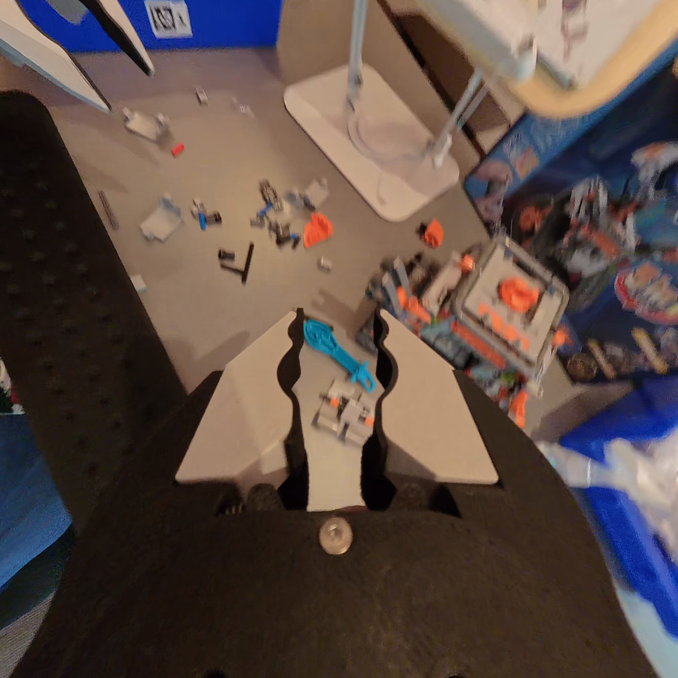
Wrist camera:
Operator: the depth at the tracked vehicle at (x=488, y=315)? Measure in cm. Answer in JSON.
Robot: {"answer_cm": 21.7}
Operator: Say which is nearer to the lens: the spot at pixel (x=52, y=360) or the spot at pixel (x=444, y=71). Answer in JSON.
Robot: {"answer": "spot at pixel (x=52, y=360)"}
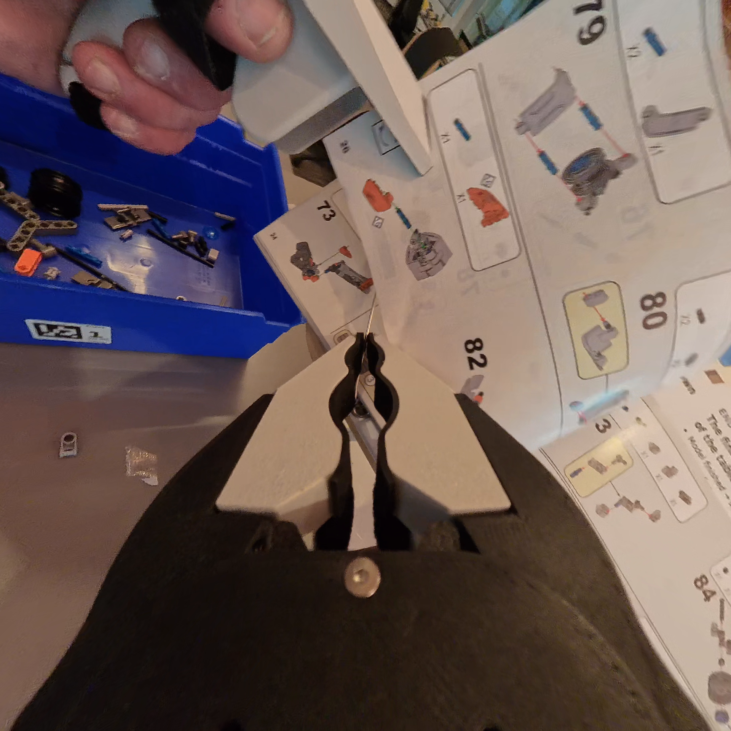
Operator: the depth at the grey worktop at (x=99, y=415)? Measure in cm. Answer in JSON.
Robot: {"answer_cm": 22.6}
Operator: Say which is nearer to the lens: the spot at pixel (x=280, y=454) or the blue plastic parts bin at (x=130, y=316). Answer in JSON.
Robot: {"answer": "spot at pixel (x=280, y=454)"}
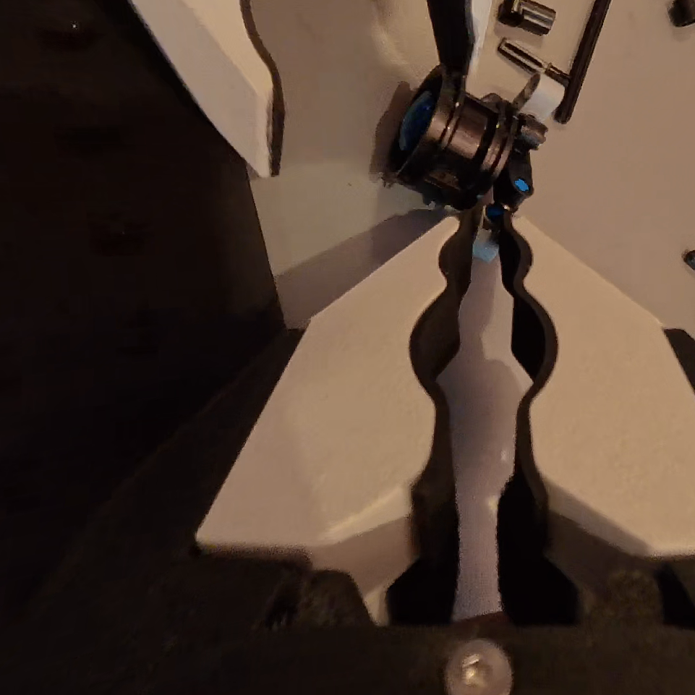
Operator: the depth at the wheel at (x=451, y=143)? Measure in cm. Answer in JSON.
Robot: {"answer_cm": 12.6}
Operator: Say which is nearer to the lens: the spot at pixel (x=184, y=567) or the spot at pixel (x=270, y=15). Answer in JSON.
Robot: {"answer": "spot at pixel (x=184, y=567)"}
